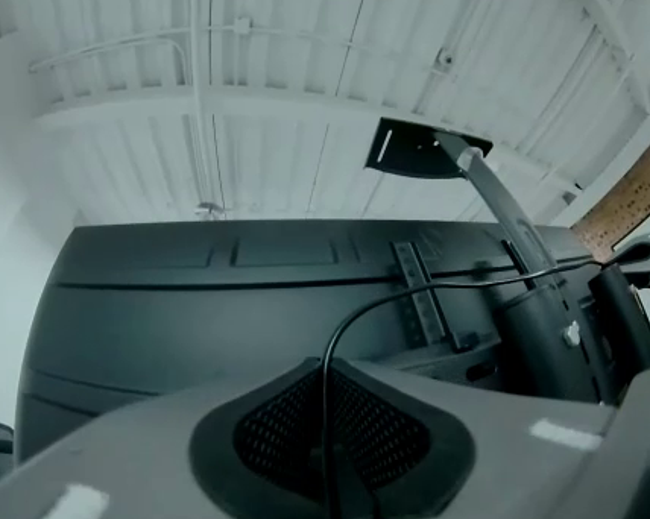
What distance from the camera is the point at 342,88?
3.847 feet

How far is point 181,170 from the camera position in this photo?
1455mm

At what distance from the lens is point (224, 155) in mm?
1431

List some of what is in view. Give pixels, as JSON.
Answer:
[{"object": "thin black cable", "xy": [345, 322]}]

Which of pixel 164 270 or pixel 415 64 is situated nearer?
pixel 164 270

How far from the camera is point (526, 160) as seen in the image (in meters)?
1.693

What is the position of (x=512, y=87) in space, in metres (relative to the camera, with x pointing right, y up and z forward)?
(1.393, 1.254, 1.160)

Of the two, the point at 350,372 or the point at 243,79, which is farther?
the point at 243,79

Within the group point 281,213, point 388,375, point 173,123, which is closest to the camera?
point 388,375

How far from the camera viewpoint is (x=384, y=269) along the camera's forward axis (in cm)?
28.2

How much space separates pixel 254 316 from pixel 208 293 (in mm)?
57

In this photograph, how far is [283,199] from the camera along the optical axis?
74.09 inches

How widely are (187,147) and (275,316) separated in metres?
1.616

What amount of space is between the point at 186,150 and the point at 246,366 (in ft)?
5.444

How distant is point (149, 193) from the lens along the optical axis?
1557 millimetres

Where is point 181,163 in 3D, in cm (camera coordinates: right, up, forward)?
(-102.4, 68.3, 140.0)

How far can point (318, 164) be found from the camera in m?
1.632

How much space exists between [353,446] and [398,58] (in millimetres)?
1618
